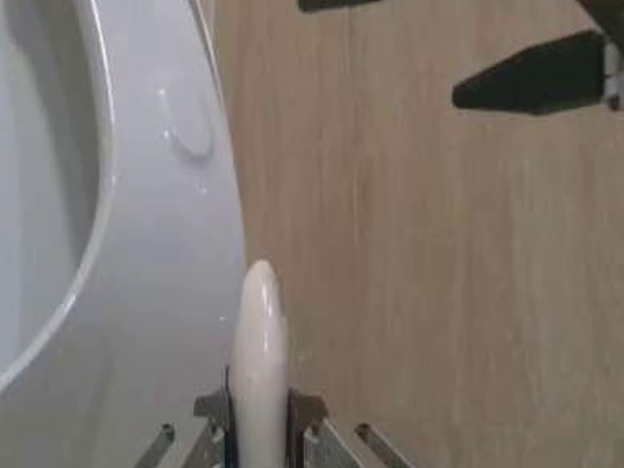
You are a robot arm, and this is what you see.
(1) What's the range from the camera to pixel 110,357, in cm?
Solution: 22.3 cm
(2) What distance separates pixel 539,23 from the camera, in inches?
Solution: 20.7 in
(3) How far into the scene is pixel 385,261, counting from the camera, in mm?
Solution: 585 mm
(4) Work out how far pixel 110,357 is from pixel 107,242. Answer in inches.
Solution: 1.5 in
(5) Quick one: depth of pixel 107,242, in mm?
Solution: 230 mm
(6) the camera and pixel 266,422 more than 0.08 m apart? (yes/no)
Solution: Yes
